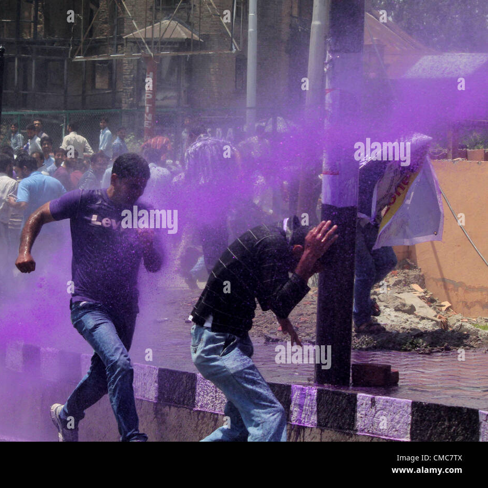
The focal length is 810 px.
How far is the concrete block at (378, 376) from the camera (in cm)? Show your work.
Endpoints: (351, 375), (398, 375)
Actual span ≈ 30.5 cm
Span in the image = 398 - 351 = 47 px
Depth = focal length · actual span / span in the image = 810 · 30.5 / 47 = 525.6 cm
